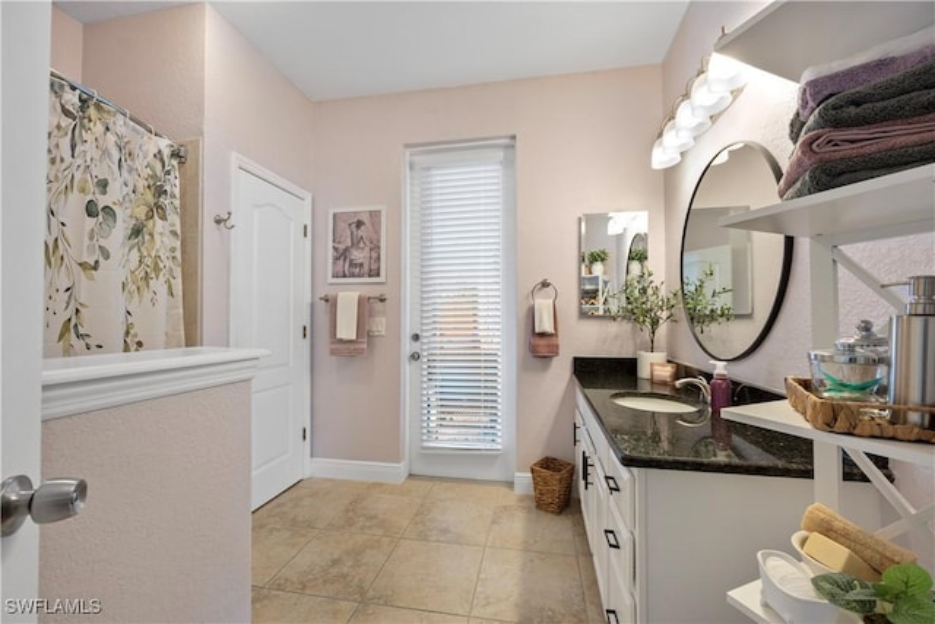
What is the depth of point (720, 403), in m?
1.38
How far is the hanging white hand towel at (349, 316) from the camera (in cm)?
256.8
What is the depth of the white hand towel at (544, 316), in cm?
232.8
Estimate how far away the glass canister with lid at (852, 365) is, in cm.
55.2
